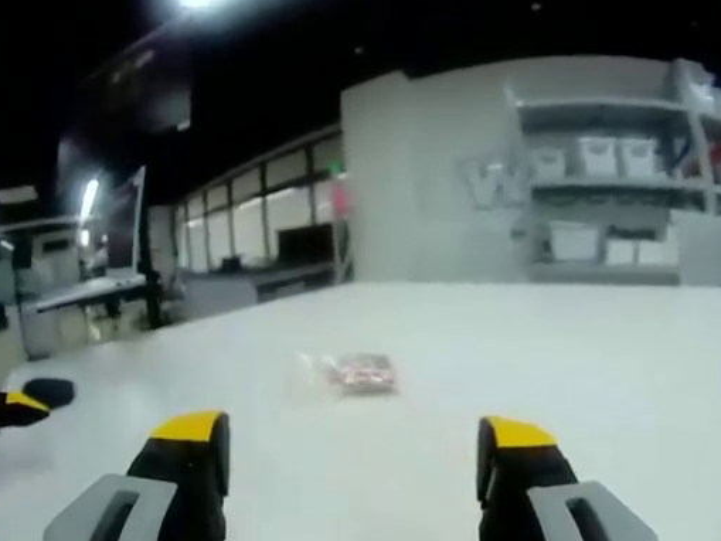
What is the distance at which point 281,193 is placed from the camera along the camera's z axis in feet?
13.817

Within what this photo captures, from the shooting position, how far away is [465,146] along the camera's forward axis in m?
2.425

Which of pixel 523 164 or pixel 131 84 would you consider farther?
pixel 523 164

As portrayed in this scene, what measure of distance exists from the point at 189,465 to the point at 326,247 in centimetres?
351.3

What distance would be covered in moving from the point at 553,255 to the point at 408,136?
5.342 ft

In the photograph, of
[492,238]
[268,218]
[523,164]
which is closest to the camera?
[492,238]

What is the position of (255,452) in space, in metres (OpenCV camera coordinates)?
(-0.083, 0.146, 0.199)

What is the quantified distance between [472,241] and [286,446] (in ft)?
3.914

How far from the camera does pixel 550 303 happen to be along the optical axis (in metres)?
0.605

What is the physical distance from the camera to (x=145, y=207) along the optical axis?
52.2 cm

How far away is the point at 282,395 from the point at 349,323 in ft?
1.012

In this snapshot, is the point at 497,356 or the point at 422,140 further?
the point at 422,140

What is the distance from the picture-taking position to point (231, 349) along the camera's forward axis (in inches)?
18.19

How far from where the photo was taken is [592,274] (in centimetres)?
158.0

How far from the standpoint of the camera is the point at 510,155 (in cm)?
223.8

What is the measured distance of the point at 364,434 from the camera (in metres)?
0.226

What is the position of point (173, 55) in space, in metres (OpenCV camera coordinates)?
(-0.406, -0.489, 0.443)

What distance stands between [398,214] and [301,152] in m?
2.101

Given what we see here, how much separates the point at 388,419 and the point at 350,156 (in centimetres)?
290.8

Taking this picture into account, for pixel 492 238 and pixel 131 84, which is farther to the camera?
pixel 492 238

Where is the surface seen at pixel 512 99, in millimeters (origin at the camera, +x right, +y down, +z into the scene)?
(1042, -1168, 1621)

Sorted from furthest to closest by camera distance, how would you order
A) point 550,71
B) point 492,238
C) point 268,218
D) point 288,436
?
point 268,218
point 550,71
point 492,238
point 288,436

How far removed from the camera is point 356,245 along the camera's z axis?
2.911 meters
